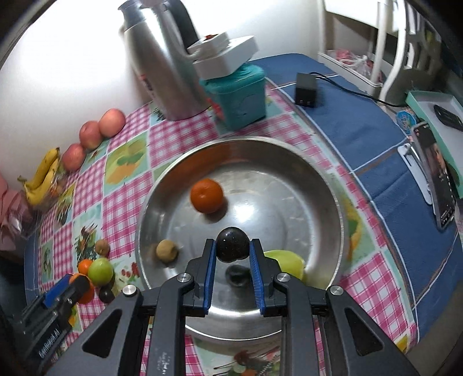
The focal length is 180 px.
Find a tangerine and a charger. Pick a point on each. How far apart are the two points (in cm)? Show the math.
Tangerine: pixel (206, 195), depth ≈ 19.2 cm
Charger: pixel (305, 89), depth ≈ 23.2 cm
Gap in the image plane ≈ 22.9 cm
Depth gap = 23.2 - 19.2 = 4.0 cm
Straight-line distance = sqrt(gap in the image plane^2 + depth gap^2) = sqrt(22.9^2 + 4.0^2) = 23.2 cm
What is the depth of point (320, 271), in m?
0.15
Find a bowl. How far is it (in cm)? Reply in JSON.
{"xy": [289, 150], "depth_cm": 19.2}
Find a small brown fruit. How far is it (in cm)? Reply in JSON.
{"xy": [167, 251], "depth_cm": 18.9}
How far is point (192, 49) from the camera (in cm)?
15.5
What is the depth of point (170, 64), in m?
0.21
